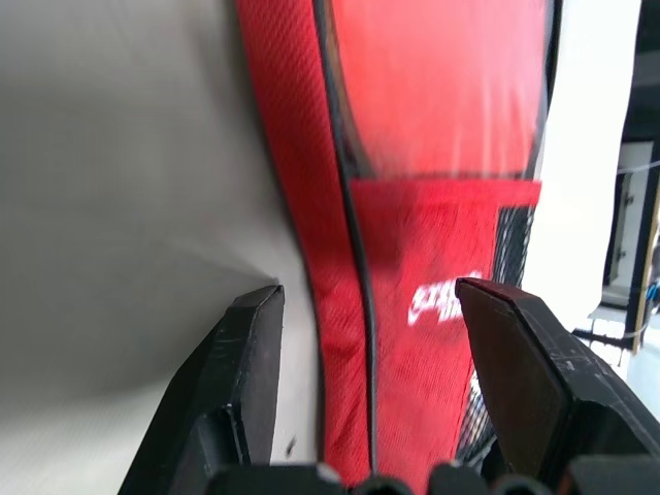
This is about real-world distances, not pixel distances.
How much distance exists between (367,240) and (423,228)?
2.8 centimetres

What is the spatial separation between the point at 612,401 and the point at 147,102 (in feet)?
0.32

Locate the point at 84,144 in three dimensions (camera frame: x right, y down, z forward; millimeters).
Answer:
(-45, -19, 74)

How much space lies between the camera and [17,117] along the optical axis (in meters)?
0.07

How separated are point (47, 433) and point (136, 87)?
2.77 inches

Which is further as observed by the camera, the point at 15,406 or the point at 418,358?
the point at 418,358

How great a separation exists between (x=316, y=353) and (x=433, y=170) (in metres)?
0.07

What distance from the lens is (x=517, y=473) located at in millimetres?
73

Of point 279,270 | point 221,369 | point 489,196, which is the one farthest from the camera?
point 489,196

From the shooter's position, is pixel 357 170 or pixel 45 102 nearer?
pixel 45 102

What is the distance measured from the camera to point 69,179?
7.4 cm

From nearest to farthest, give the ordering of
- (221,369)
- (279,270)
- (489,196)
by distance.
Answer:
1. (221,369)
2. (279,270)
3. (489,196)

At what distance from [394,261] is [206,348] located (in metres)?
0.06

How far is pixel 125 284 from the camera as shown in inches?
3.28

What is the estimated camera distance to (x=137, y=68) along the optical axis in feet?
0.26

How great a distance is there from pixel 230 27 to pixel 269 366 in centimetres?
7.4

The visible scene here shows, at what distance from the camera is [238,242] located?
99 mm

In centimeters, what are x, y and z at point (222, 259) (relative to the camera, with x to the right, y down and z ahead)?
(-2.6, 0.2, 9.7)

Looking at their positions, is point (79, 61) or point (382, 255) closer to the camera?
point (79, 61)

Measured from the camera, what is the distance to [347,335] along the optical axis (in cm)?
11.7

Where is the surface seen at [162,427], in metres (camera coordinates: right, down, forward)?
(-0.025, 0.027, 0.061)

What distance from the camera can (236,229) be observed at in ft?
0.32

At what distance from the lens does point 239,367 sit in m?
0.07
